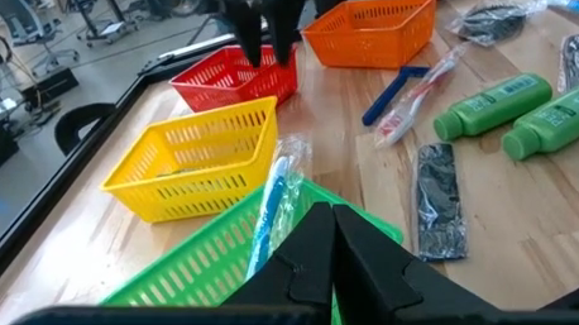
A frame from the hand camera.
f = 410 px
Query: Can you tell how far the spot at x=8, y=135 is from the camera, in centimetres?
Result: 302.2cm
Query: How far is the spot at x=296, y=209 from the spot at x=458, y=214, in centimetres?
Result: 11.3cm
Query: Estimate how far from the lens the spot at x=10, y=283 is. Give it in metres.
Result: 0.389m
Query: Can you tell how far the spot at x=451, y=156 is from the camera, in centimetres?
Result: 33.1cm
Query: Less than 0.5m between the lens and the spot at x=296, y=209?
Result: Yes
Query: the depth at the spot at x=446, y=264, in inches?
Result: 10.0in
